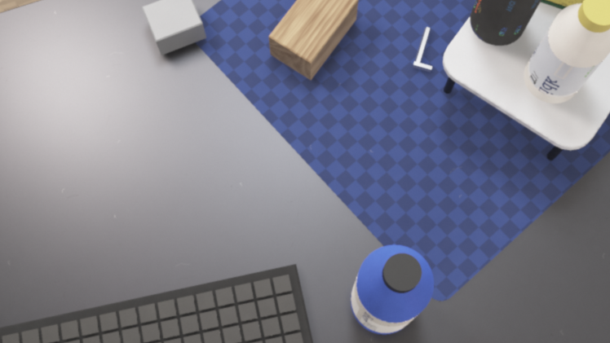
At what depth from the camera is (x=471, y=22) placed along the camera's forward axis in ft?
2.50

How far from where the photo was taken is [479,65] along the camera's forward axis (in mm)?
759

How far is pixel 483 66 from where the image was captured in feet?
2.49

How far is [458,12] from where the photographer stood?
2.874 ft

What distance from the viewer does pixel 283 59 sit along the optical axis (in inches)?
33.39

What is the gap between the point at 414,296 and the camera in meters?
0.65

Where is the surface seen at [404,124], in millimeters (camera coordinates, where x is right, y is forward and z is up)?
(104, 838, 50)

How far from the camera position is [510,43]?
2.491ft

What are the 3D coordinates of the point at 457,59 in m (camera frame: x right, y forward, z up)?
(0.145, 0.761, 0.106)

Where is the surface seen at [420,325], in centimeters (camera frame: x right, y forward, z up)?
(11.3, 77.8, -15.1)

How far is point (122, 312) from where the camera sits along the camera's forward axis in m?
0.77

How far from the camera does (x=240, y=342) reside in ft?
2.49
